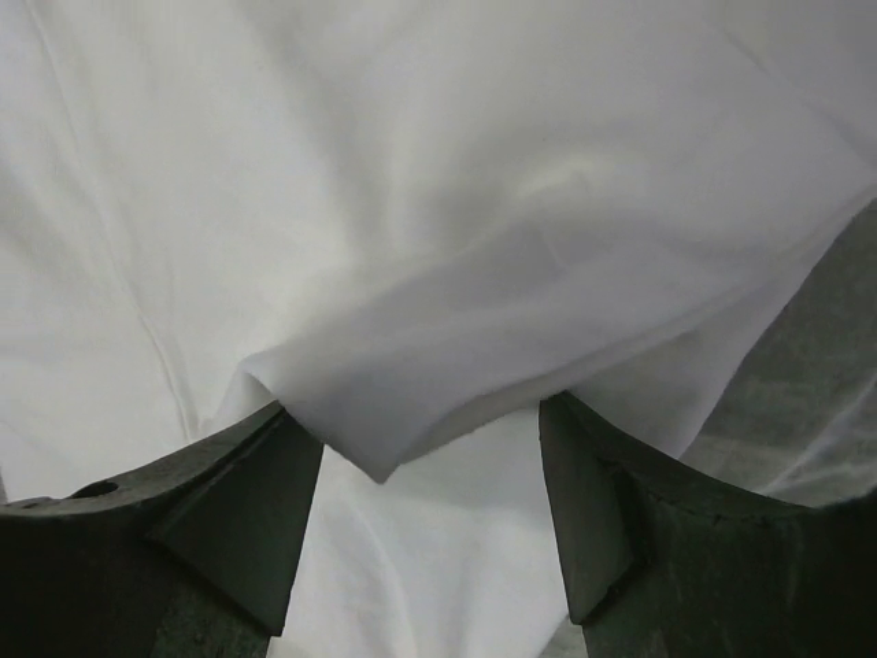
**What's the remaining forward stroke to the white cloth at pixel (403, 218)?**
About 2.5 centimeters

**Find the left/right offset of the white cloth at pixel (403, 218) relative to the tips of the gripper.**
Left 0.6 centimeters

